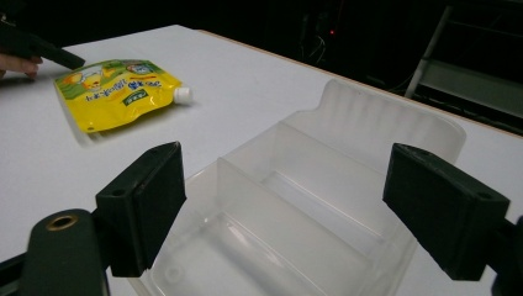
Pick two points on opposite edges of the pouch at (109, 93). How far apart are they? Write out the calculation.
Real size ≈ 14.1 cm
Opposite edges: (68, 110), (164, 71)
Apparent size = √((164 - 68)² + (110 - 71)²) = 104 px
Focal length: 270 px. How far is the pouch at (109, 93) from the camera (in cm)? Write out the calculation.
Distance = focal length · real size / apparent size = 270 · 14.1 / 104 = 36.6 cm
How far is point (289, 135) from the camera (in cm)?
24.5
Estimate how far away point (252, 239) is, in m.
0.218
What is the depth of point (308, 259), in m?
0.183
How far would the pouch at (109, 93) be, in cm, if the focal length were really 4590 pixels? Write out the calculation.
Distance = focal length · real size / apparent size = 4590 · 14.1 / 104 = 622.3 cm
